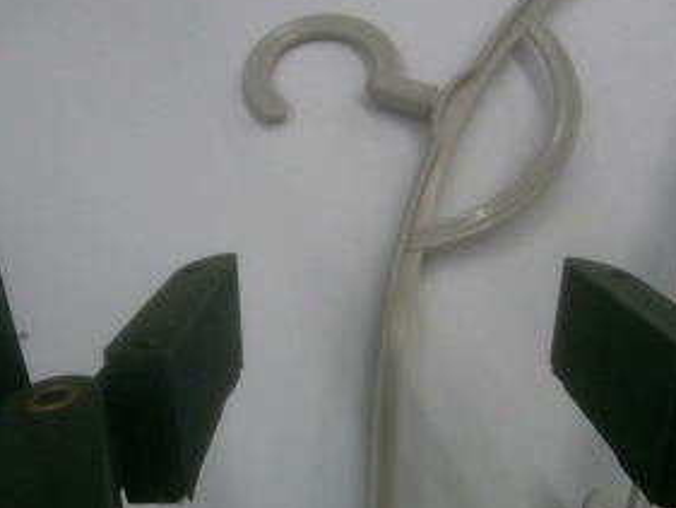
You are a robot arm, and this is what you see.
Work out how far the hook is from the camera's viewpoint. Answer in mm. A rough figure will do. Write numbers in words.
Two hundred twenty-nine millimetres
depth from camera for the spot at (402, 49)
Answer in mm. A rough figure will do. Write numbers in words.
Two hundred twenty-eight millimetres
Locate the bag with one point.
Can't see any bag
